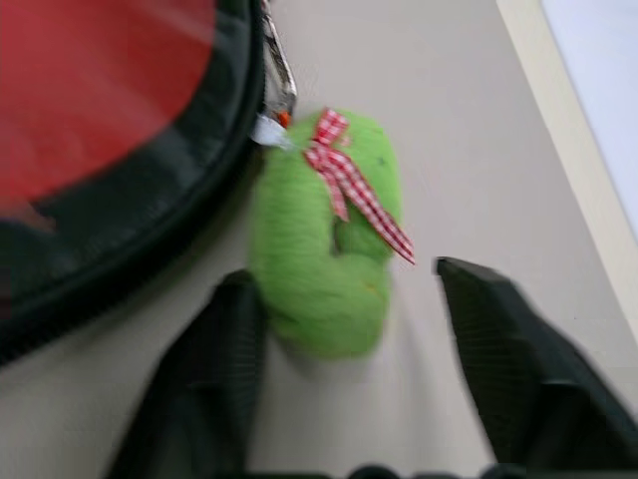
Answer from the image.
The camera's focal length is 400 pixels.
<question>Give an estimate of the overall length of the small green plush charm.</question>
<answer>6.7 centimeters.</answer>
